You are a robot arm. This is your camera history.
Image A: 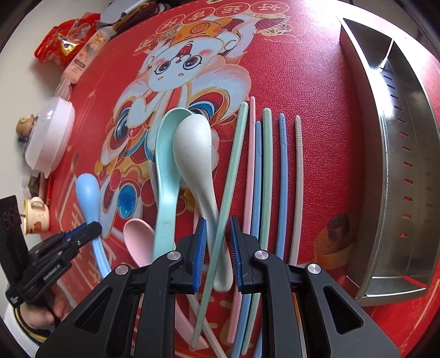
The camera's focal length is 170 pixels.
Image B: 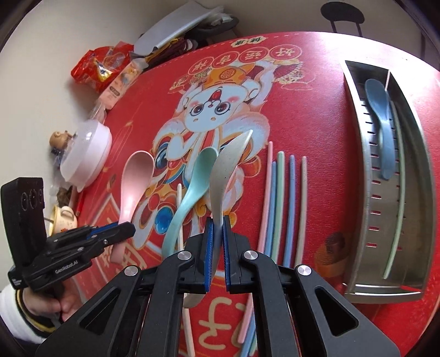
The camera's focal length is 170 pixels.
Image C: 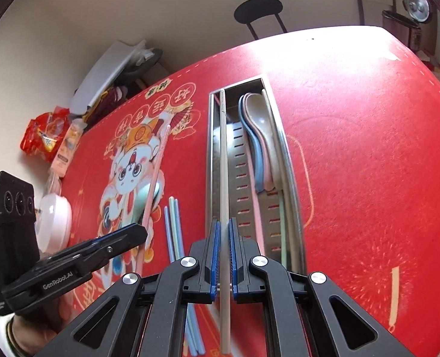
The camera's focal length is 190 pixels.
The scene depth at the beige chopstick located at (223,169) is 15.2 centimetres.
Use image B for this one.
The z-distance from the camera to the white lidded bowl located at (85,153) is 32.0 centimetres.
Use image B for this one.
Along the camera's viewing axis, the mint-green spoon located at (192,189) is 20.1 centimetres out.
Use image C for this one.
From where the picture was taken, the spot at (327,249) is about 15.9 centimetres away.
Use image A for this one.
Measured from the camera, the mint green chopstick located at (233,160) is 13.1 centimetres away.
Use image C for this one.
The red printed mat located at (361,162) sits 17.4 centimetres from the camera.
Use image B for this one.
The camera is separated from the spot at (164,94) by 38.0 centimetres.
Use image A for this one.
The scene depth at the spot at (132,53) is 25.9 centimetres.
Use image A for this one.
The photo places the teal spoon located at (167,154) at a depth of 14.2 centimetres.
